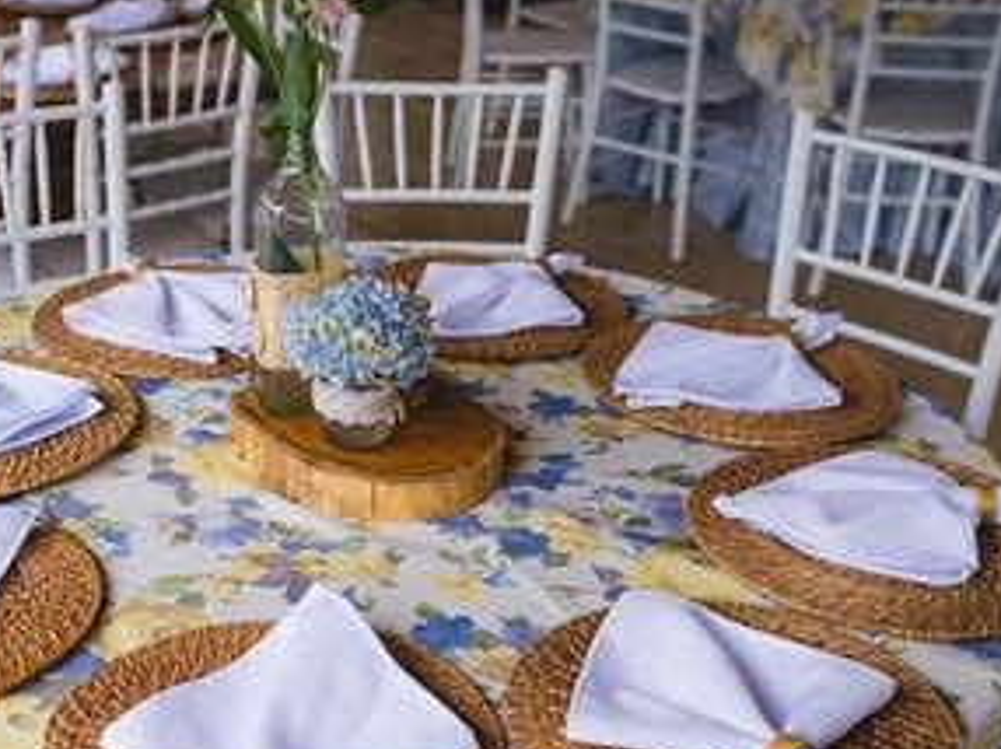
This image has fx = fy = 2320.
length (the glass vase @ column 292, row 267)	0.23 m.
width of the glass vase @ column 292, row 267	0.08 m.
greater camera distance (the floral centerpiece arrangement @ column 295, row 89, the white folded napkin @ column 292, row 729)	The floral centerpiece arrangement.
